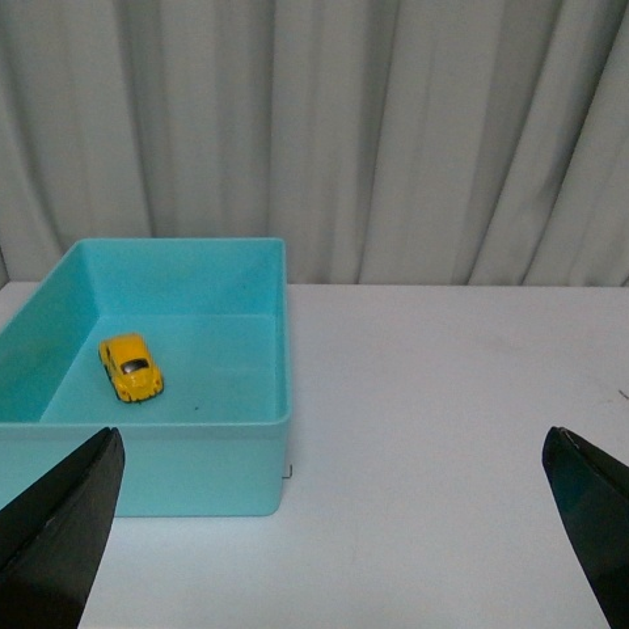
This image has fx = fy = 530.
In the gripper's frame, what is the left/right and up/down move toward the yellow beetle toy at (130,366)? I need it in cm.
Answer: Shift 14.6 cm left and 20.9 cm down.
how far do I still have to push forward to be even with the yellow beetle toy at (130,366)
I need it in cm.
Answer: That'd be 32.3 cm.
